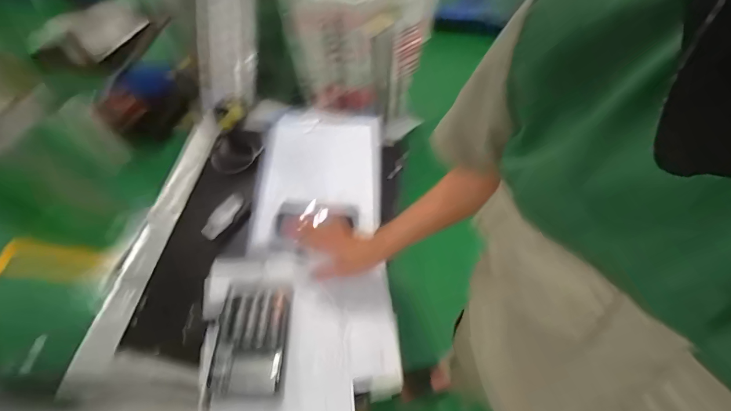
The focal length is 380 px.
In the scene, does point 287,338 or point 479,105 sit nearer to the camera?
point 479,105

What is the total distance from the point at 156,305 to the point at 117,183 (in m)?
1.171

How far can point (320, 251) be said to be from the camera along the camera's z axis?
0.577m

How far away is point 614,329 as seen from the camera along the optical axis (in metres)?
0.218

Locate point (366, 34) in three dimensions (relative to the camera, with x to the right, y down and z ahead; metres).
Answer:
(0.004, -0.559, 1.246)

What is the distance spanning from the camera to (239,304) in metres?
0.601

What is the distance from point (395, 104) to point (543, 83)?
4.154 ft

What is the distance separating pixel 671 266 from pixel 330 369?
0.518m

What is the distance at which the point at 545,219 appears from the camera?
0.797 ft

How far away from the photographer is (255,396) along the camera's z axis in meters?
0.559

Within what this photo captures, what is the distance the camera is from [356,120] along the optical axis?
83.0 centimetres

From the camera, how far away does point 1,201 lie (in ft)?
4.113

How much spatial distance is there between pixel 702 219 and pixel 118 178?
1.804 meters

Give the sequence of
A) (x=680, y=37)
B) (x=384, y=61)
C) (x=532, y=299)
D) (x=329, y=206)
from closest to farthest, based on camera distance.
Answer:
(x=680, y=37) → (x=532, y=299) → (x=329, y=206) → (x=384, y=61)

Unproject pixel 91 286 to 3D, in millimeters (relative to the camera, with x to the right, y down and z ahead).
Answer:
(-1292, 382, 1783)

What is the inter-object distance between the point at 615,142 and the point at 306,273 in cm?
50.8

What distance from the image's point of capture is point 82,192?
1489 mm

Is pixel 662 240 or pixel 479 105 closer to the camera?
pixel 662 240

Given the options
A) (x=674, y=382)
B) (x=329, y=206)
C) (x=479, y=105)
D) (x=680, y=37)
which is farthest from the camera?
(x=329, y=206)

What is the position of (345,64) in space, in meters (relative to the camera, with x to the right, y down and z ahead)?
(-0.069, -0.492, 1.330)

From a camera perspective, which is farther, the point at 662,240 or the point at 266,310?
the point at 266,310

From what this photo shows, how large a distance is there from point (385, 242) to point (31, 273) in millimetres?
1770

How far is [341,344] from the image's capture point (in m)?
0.616
